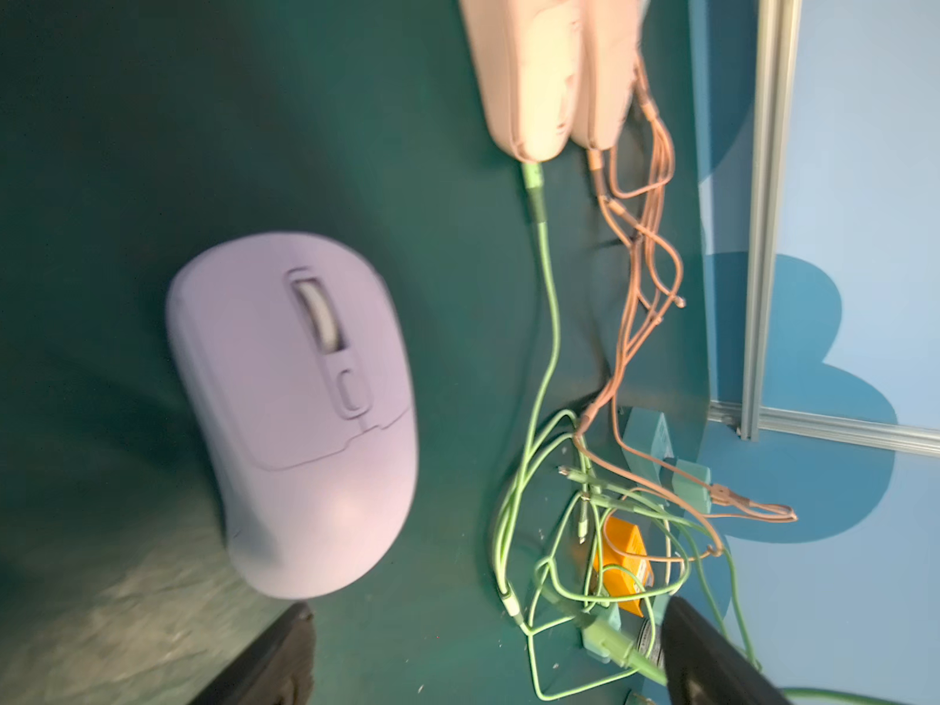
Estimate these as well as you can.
the pink mouse at pixel (526, 80) horizontal offset from tool tip (mm; count right as positive): +15
